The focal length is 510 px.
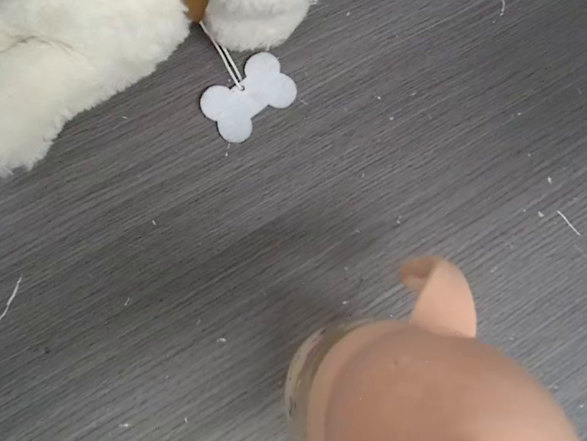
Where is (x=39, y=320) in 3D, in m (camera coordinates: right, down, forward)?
(-0.133, 0.048, 0.250)

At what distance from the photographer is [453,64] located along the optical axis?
32.9 centimetres

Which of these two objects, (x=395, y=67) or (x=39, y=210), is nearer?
(x=39, y=210)

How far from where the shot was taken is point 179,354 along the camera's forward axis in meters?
0.257

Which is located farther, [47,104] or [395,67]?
[395,67]

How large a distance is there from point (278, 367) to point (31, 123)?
17.0 cm

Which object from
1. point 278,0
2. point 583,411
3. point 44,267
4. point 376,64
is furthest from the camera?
point 376,64

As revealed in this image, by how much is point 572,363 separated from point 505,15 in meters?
0.202

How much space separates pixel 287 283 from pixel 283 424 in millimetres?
67

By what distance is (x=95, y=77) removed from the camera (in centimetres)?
24.7

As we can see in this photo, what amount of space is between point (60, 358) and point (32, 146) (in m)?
0.102

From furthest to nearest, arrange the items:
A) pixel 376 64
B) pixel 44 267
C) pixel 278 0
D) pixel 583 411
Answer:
pixel 376 64
pixel 583 411
pixel 44 267
pixel 278 0

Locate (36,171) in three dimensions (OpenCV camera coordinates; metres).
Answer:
(-0.146, -0.026, 0.270)

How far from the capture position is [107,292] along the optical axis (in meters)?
0.259

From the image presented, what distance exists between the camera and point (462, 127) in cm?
31.8

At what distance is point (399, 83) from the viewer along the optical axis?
12.59 inches

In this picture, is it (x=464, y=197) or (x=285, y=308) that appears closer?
(x=285, y=308)

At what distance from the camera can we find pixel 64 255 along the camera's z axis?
0.856ft

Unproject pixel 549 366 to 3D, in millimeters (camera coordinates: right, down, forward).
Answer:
(131, 71, 287)

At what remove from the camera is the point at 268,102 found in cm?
30.1

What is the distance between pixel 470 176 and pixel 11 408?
10.79 inches

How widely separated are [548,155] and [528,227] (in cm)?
4.6

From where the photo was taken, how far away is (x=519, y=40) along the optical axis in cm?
34.2
